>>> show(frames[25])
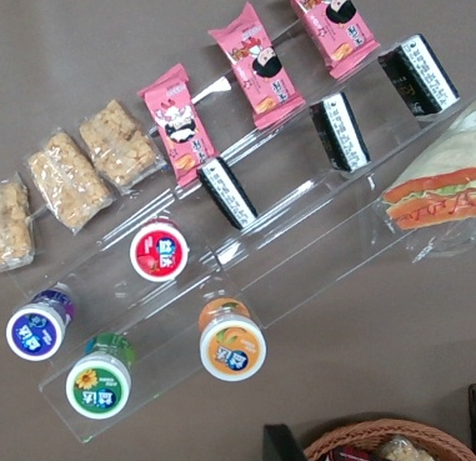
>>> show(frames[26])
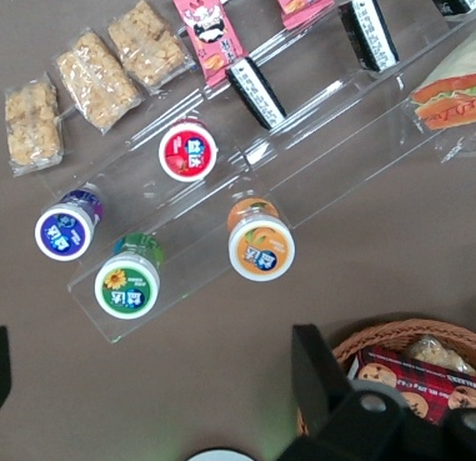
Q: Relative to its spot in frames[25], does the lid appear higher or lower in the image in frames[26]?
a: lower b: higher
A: b
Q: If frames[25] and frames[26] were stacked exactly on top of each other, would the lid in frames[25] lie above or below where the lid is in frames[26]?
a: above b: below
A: b
